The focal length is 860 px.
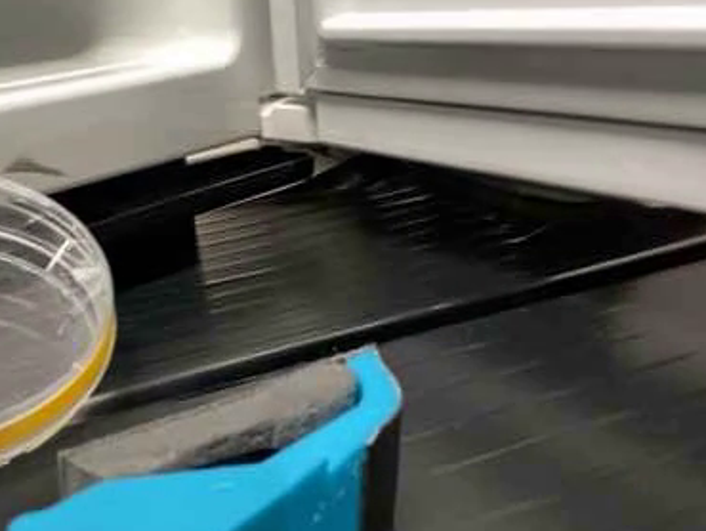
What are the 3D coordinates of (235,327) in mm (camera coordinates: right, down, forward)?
(-36, 19, 261)

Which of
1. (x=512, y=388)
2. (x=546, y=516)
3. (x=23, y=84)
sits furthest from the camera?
(x=23, y=84)

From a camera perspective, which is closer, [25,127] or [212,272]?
[25,127]

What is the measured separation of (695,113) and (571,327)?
66mm

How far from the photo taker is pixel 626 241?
12.18 inches

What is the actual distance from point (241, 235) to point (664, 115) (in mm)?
179

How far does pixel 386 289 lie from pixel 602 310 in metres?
0.07

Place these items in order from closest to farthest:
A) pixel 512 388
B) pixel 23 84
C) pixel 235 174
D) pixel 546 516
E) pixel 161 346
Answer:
pixel 546 516 < pixel 512 388 < pixel 161 346 < pixel 23 84 < pixel 235 174

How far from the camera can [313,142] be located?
13.35 inches

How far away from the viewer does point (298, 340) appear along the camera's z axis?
24.9 centimetres

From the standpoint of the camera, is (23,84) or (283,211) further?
(283,211)

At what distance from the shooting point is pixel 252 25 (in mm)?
336

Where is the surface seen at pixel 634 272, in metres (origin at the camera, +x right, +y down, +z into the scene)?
(0.088, 0.002, 0.285)

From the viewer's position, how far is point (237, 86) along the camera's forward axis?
0.34 m

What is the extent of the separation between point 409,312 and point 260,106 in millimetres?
132

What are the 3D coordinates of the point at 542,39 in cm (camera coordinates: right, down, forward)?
(4.9, -5.8, 23.1)

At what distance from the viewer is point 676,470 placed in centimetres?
18.1

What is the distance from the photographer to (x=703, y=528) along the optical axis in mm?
163

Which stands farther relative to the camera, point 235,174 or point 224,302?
point 235,174

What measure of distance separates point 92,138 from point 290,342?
10.8cm

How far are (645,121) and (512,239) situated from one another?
101mm

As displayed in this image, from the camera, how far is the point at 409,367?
0.23m

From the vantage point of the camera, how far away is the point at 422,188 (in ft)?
1.29
